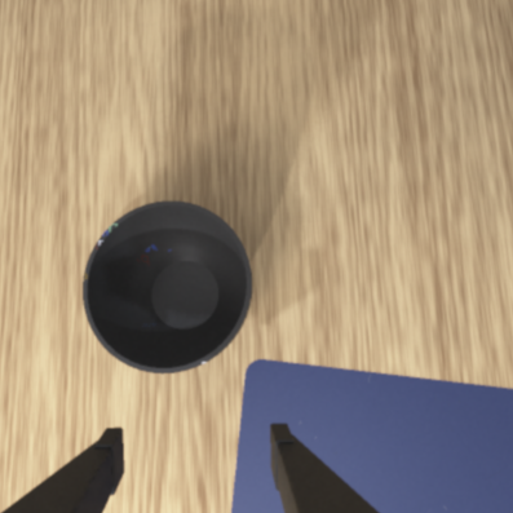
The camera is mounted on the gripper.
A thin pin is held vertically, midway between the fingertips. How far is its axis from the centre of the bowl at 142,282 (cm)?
7.9

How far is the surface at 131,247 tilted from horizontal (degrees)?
66

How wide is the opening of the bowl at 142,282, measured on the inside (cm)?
9.4

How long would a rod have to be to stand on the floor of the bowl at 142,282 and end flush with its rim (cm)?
4.8

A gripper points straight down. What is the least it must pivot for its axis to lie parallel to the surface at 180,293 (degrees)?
90

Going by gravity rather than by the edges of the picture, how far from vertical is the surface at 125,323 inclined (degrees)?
31

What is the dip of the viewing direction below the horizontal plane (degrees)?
77

